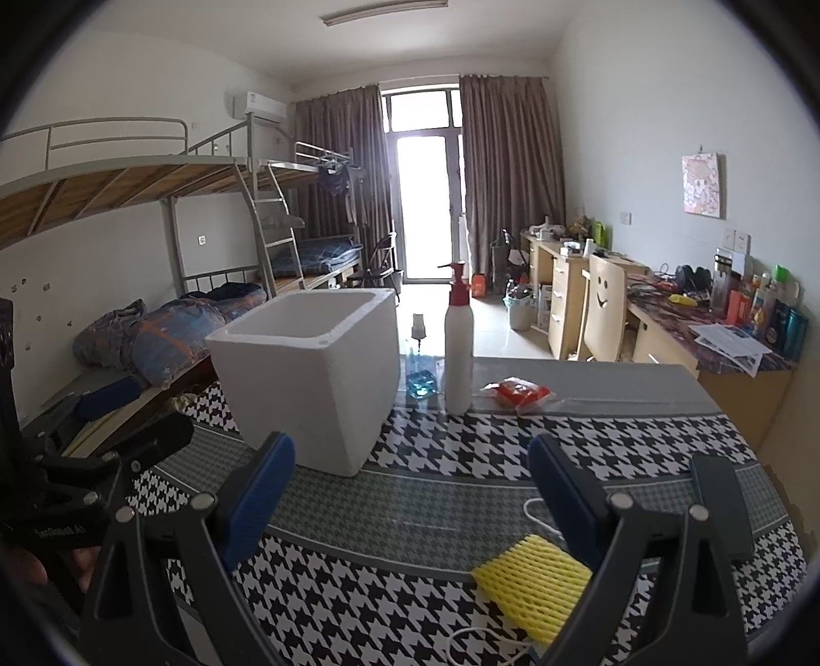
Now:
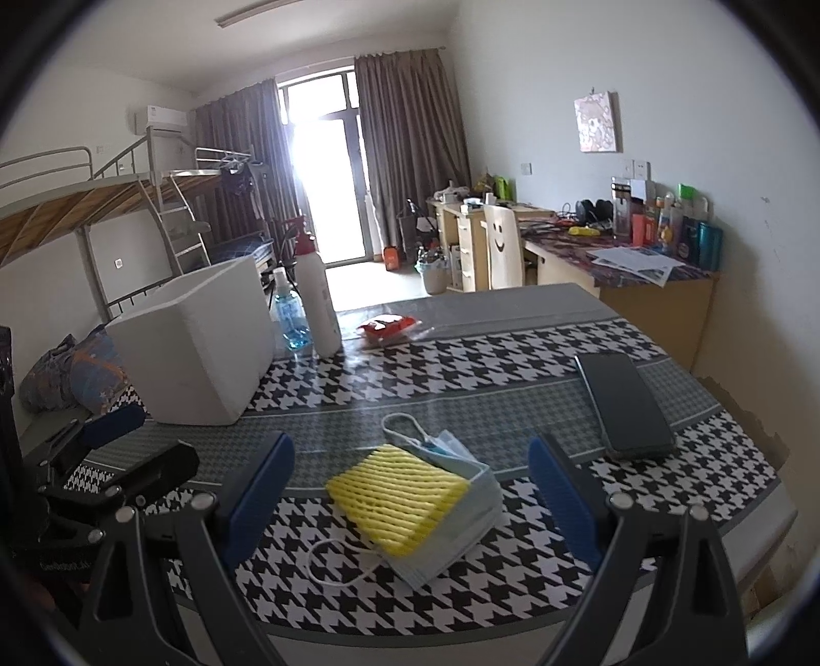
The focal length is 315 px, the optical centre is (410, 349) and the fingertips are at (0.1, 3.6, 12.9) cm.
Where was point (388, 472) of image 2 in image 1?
[543, 568]
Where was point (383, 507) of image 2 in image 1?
[543, 607]
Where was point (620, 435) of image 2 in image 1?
[719, 543]
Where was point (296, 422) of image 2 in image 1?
[430, 490]
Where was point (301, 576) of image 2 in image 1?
[438, 659]
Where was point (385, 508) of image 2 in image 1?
[546, 608]
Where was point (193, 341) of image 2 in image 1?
[333, 393]
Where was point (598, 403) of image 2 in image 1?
[706, 507]
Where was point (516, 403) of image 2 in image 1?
[641, 500]
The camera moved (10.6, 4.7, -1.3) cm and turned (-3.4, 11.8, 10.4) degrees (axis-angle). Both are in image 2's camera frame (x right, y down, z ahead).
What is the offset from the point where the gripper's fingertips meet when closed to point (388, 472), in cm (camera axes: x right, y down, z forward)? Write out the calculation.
Same point in image 1: (543, 568)
Lens distortion: too large to triangulate
Depth by eye ≈ 22.1 cm
Right of the camera ≈ -1.6 cm
Down from the camera ≈ 9.1 cm
Offset = (right, down, depth) - fingertips = (-1.6, 9.1, 22.1) - (0.1, 3.6, 12.9) = (-1.7, 5.5, 9.2) cm
If I closed now, would that point be between the fingertips? no
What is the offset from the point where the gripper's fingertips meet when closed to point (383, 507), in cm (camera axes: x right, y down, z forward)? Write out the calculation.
Same point in image 1: (543, 607)
Lens distortion: too large to triangulate
Depth by eye ≈ 18.4 cm
Right of the camera ≈ -1.8 cm
Down from the camera ≈ 10.2 cm
Offset = (right, down, depth) - fingertips = (-1.8, 10.2, 18.4) - (0.1, 3.6, 12.9) = (-1.9, 6.6, 5.5) cm
If I closed now, would that point be between the fingertips? no
